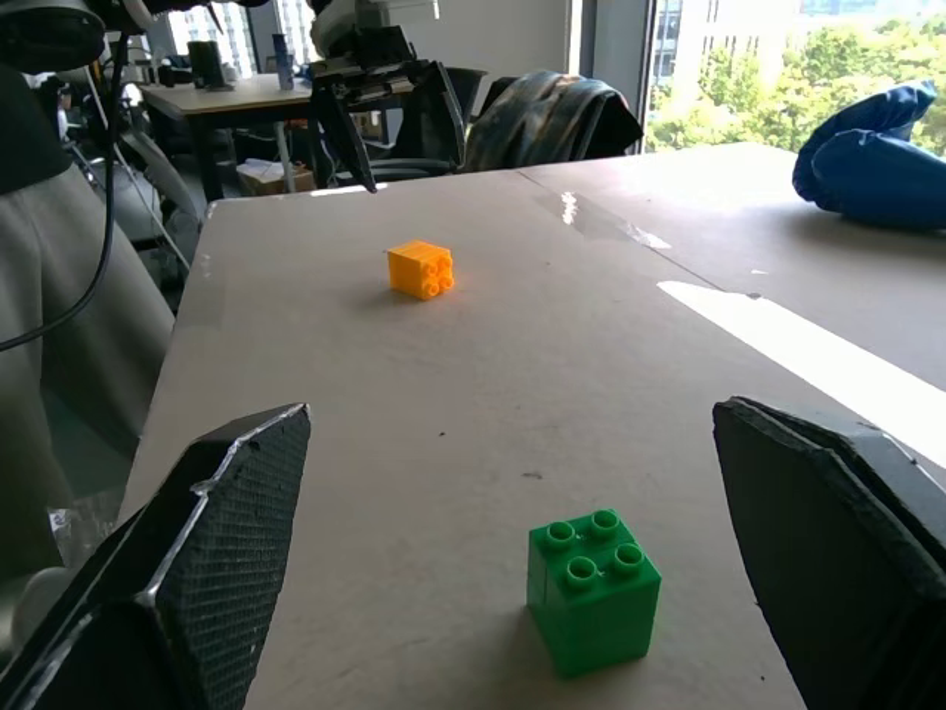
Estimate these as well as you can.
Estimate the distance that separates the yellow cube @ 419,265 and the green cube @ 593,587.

Just about 29.3cm.

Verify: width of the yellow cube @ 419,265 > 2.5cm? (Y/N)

Y.

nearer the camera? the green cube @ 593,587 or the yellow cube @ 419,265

the green cube

